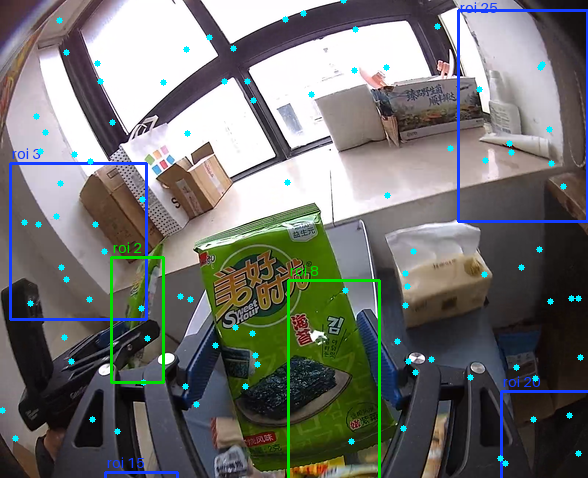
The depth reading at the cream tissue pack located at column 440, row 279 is 9.6in.
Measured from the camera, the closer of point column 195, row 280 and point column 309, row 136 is point column 195, row 280.
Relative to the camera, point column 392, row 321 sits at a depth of 12.5in.
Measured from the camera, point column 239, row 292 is 4.2in away.
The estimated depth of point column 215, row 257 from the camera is 4.5in.
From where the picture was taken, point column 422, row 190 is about 12.4in away.
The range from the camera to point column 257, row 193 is 25.6in.
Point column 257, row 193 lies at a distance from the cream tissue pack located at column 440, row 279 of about 21.4in.
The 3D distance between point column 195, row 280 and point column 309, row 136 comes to 26.5in.
